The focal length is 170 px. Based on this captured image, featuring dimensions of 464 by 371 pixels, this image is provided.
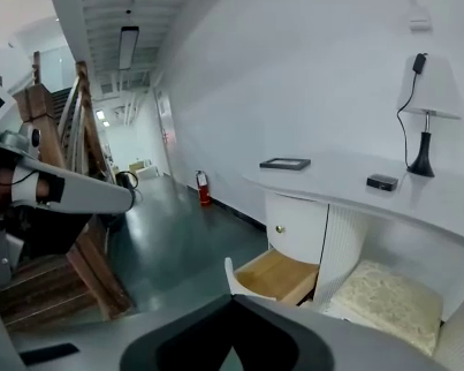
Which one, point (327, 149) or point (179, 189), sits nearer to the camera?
point (327, 149)

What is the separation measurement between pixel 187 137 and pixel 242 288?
2.290 meters

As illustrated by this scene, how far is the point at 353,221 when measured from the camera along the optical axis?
44.4cm

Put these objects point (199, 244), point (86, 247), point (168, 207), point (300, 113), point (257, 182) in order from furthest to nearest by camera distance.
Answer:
point (168, 207), point (199, 244), point (300, 113), point (86, 247), point (257, 182)

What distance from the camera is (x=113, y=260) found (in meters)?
1.395

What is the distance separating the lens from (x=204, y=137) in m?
2.048

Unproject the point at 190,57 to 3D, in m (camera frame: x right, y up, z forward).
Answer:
(-0.481, 1.513, 1.842)

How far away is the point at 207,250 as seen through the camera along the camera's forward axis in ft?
4.610

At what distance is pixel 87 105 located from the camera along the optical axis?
7.069 feet

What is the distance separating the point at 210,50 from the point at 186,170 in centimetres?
184.2

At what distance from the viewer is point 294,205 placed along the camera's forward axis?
48.5cm

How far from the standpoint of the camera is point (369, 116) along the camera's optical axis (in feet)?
2.109

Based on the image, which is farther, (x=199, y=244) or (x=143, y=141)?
(x=143, y=141)

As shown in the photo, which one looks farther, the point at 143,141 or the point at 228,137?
the point at 143,141

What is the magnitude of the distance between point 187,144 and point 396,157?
94.79 inches

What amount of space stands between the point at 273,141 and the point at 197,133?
49.56 inches

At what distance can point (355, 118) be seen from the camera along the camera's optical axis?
2.306ft

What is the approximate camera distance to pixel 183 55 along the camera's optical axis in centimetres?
197.7

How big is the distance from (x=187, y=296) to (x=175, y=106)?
2583mm

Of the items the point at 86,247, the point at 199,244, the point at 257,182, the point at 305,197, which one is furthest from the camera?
the point at 199,244

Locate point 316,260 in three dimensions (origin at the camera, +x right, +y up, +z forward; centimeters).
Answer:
(27.8, -23.5, 49.5)

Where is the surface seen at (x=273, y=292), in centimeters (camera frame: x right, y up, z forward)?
(16.6, -42.6, 60.1)

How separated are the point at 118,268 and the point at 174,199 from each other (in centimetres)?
152.5
